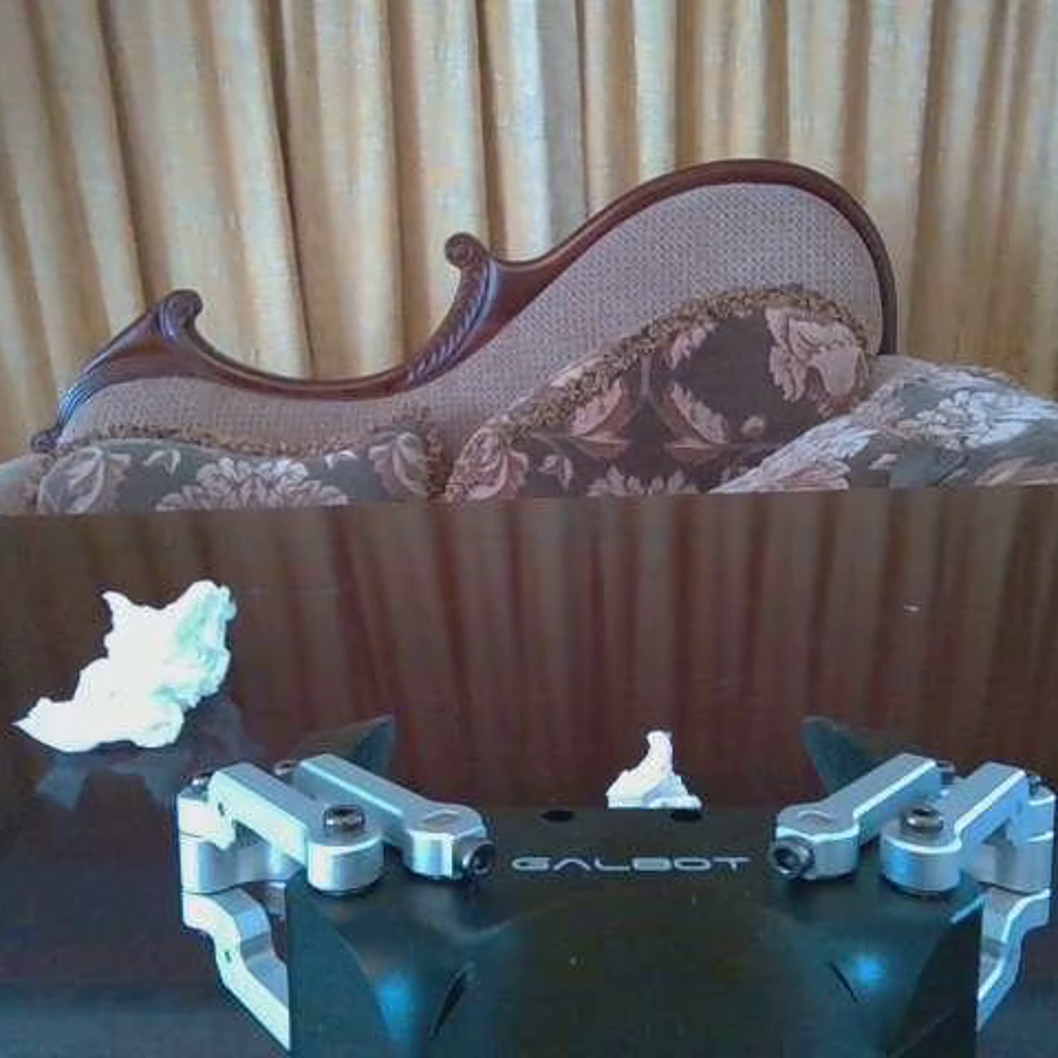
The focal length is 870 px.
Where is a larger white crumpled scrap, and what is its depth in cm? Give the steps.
Position in the image: (139, 668)
Opposite edges: (88, 749), (203, 580)
Span in pixels = sqrt((203 - 88)^2 + (749 - 580)^2) = 204 px
Actual span: about 6.7 cm
Depth = focal length * actual span / span in pixels = 870 * 6.7 / 204 = 28.6 cm
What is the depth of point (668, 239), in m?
1.567
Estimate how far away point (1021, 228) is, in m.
2.093
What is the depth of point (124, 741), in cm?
29.4
